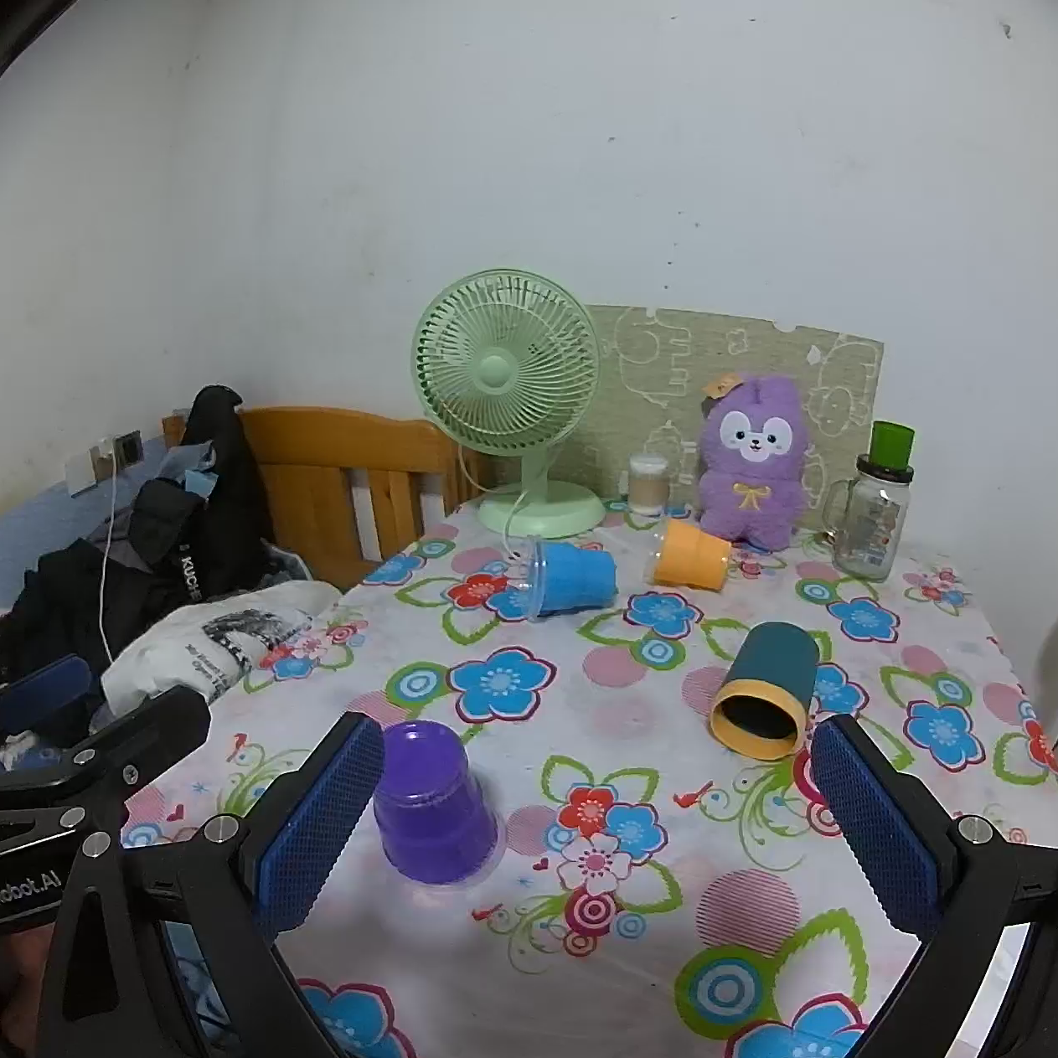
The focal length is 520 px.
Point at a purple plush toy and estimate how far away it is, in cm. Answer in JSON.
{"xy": [756, 437], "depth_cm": 60.1}
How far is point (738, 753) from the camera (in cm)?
33.9
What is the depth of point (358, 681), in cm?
39.2
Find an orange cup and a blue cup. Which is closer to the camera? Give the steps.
Orange cup: pixel (686, 554), depth: about 51.3 cm
Blue cup: pixel (556, 577), depth: about 45.9 cm
Depths: 45.9 < 51.3
Closer: blue cup
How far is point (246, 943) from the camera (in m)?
0.041
